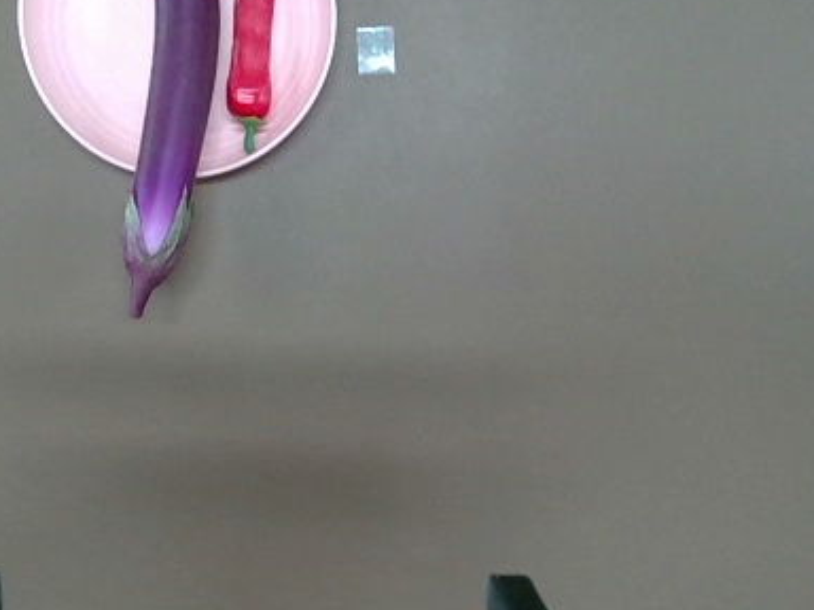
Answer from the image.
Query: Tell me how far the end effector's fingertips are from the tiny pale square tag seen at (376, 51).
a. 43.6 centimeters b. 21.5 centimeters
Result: a
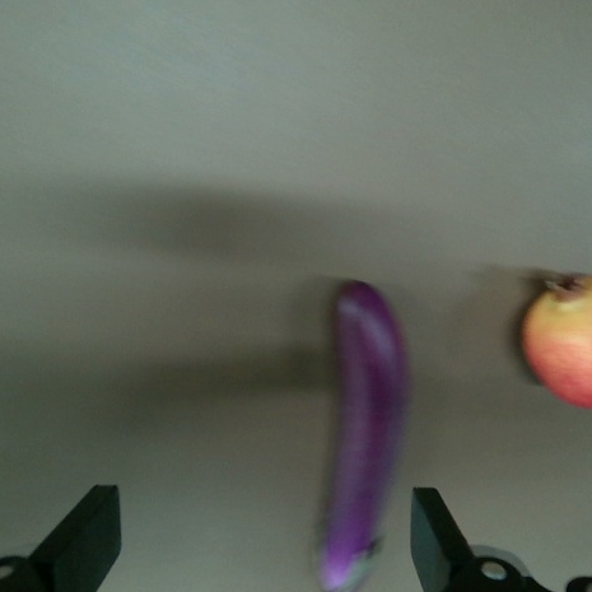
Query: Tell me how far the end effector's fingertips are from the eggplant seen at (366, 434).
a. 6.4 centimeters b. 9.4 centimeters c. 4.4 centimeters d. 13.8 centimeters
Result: d
